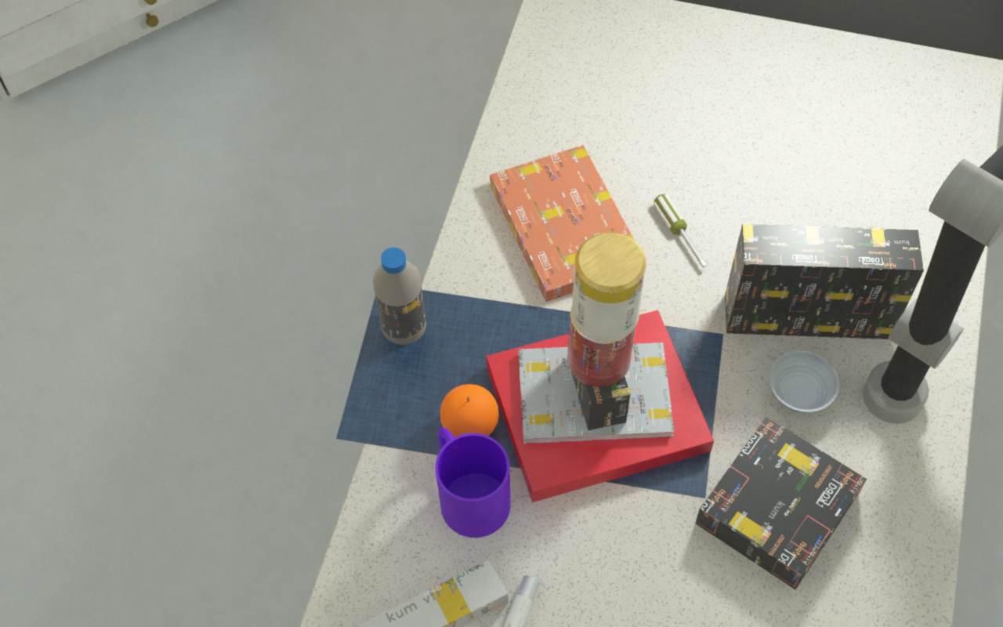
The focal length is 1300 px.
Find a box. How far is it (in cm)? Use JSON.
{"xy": [555, 213], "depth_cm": 176.5}
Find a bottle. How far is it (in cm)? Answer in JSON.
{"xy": [399, 298], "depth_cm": 159.9}
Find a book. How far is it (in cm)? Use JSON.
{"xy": [563, 406], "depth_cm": 159.5}
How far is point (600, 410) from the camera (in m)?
1.537
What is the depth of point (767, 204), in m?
1.801
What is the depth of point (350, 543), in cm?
155.4
